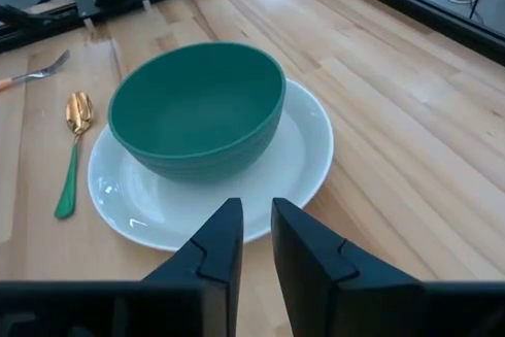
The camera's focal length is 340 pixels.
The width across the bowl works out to 0.142 m.
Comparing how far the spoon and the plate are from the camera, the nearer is the plate.
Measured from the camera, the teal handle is 0.324 m away.
